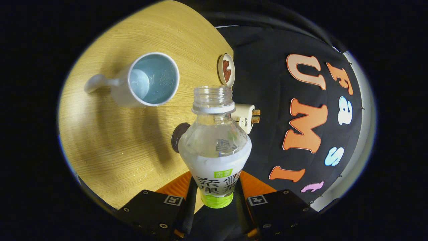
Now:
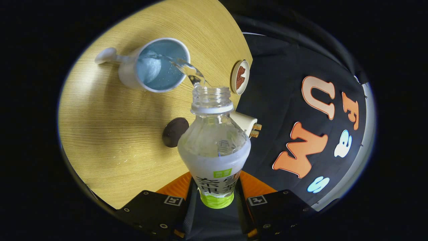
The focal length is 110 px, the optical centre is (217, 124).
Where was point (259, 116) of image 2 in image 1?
[255, 101]
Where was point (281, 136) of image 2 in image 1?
[281, 115]
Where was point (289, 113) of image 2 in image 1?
[283, 92]
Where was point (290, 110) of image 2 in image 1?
[283, 90]
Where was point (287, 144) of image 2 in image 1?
[290, 122]
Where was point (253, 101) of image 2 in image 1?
[245, 89]
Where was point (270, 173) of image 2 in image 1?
[282, 154]
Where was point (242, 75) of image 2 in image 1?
[228, 68]
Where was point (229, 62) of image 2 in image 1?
[212, 59]
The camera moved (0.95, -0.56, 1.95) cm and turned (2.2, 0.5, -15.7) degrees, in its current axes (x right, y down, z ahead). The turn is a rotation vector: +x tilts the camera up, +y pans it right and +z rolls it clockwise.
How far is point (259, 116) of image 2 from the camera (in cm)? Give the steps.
Same point in image 1: (255, 101)
Lens distortion: too large to triangulate
Depth: about 65.2 cm
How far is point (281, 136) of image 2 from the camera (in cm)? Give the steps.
Same point in image 1: (281, 115)
Lens distortion: too large to triangulate
Depth: about 57.8 cm
